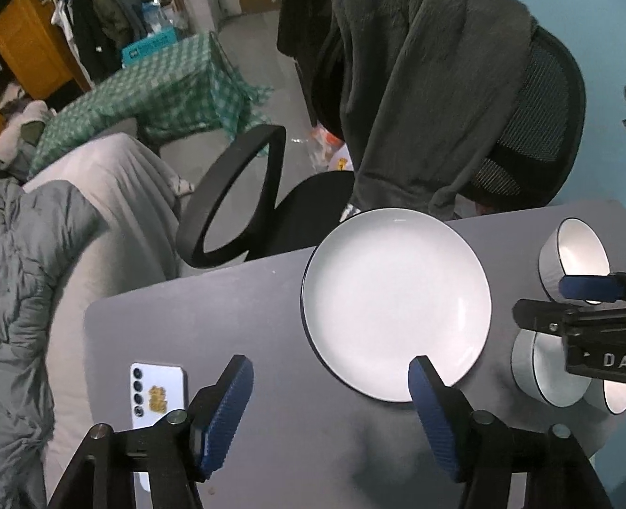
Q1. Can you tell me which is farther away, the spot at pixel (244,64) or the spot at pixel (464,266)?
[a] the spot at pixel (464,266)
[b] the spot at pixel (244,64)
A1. b

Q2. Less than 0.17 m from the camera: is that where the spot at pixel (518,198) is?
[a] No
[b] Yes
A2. a

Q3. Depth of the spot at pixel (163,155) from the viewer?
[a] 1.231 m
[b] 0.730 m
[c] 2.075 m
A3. a

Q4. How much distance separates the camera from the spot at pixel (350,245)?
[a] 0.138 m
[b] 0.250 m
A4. b

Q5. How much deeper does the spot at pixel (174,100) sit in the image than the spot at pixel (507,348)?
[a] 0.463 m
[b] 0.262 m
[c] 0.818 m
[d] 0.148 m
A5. c

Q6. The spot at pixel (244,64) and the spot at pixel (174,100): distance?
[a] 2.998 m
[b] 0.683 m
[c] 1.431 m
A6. b

